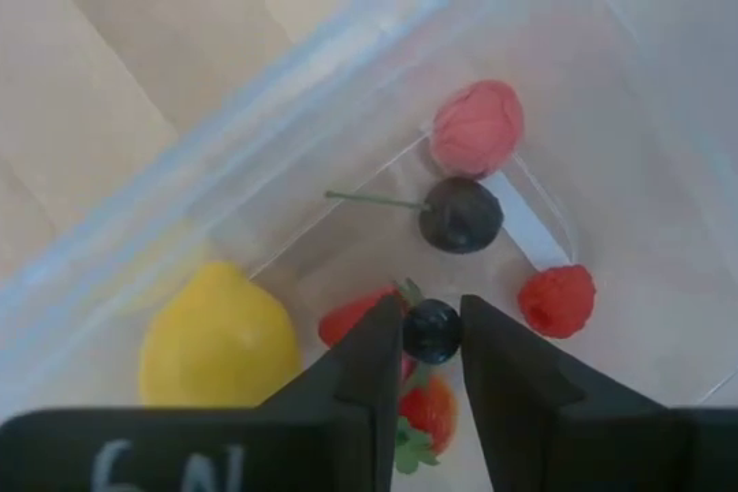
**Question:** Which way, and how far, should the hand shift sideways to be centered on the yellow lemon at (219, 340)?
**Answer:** 5.7 centimetres to the left.

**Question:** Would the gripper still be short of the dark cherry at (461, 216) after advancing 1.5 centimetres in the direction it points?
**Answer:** Yes.

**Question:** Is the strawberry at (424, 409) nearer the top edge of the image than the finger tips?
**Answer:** No.

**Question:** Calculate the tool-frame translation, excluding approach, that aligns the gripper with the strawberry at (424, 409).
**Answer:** 0.3 centimetres to the left, 4.0 centimetres down.

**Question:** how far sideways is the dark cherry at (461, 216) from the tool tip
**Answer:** 0.8 centimetres to the right.

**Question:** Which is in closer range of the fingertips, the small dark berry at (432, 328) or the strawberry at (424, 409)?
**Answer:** The small dark berry.

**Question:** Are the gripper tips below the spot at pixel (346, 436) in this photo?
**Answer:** No.

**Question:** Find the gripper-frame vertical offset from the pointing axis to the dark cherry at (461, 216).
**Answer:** 1.7 centimetres up.

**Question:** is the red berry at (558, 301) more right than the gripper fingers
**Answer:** Yes.

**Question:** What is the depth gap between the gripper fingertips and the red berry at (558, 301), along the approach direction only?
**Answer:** 3.5 centimetres.

